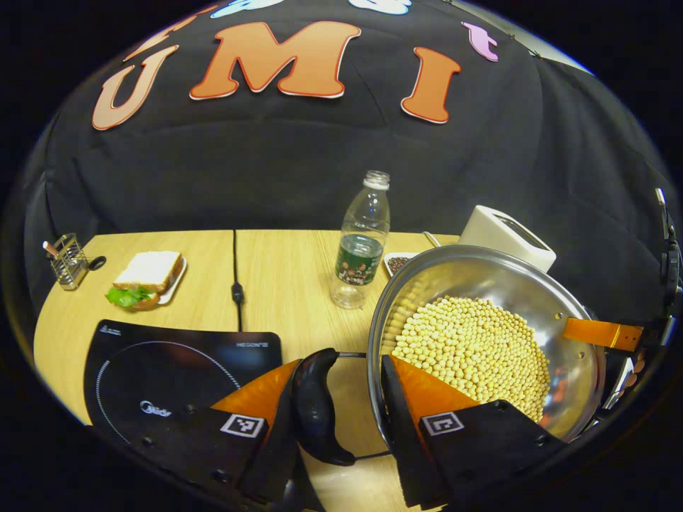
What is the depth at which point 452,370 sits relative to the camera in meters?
0.173

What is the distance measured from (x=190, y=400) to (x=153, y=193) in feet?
1.797

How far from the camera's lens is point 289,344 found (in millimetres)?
276

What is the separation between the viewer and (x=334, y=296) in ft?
1.159

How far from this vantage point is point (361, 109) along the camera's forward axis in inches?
17.35

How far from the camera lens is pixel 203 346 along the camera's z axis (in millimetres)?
196

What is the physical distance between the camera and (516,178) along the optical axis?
2.146ft

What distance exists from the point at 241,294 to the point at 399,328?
0.749 ft

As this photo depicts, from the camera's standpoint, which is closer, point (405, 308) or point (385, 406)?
point (385, 406)

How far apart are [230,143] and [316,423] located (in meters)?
0.564

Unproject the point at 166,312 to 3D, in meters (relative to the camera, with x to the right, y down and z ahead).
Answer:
(-0.270, 0.098, 0.266)

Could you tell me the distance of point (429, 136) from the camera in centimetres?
51.5

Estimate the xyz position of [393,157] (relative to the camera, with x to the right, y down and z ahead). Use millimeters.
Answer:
(138, -295, 539)

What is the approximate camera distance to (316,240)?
522 mm

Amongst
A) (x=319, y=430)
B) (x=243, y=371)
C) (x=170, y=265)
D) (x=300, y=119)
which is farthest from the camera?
(x=300, y=119)

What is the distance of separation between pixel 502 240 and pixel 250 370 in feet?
1.529

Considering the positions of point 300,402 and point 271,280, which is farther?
point 271,280

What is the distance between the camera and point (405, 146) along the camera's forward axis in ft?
1.717

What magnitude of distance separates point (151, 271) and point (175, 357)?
0.198 metres

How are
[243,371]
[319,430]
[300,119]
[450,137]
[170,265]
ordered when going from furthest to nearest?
[450,137], [300,119], [170,265], [243,371], [319,430]

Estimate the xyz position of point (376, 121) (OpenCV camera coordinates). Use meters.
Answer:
(0.088, -0.379, 0.467)

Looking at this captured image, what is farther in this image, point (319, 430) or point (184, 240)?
point (184, 240)

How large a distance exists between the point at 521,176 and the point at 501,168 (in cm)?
16.4
